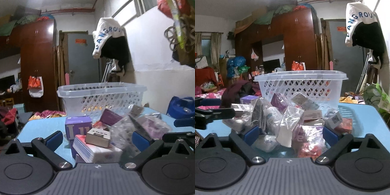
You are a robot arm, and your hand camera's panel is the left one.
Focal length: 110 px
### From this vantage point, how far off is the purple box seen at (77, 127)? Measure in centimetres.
21.2 cm or so.

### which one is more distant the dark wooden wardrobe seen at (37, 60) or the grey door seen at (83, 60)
That's the grey door.

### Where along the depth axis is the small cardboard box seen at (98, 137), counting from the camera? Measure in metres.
0.160 m from the camera.

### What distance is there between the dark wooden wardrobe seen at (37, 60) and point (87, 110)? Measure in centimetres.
Best guess: 237.2 cm.

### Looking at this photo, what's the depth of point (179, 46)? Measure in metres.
It's about 0.444 m away.

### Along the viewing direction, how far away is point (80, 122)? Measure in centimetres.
Roughly 21.3 cm.

